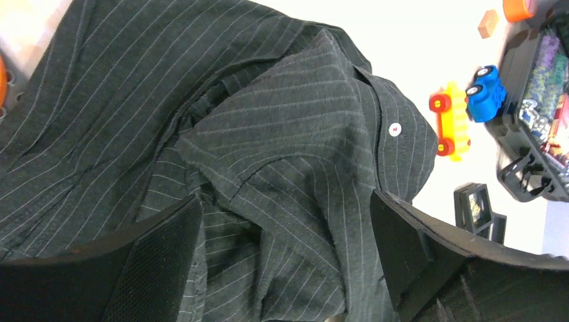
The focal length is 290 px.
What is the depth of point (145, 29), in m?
0.222
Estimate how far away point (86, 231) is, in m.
0.209
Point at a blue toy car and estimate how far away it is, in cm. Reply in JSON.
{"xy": [486, 90], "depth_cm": 45.9}
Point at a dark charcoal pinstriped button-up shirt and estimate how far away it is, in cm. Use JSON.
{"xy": [180, 115], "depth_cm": 22.9}
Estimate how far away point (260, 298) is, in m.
0.233
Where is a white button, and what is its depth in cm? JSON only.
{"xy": [396, 127], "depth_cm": 24.5}
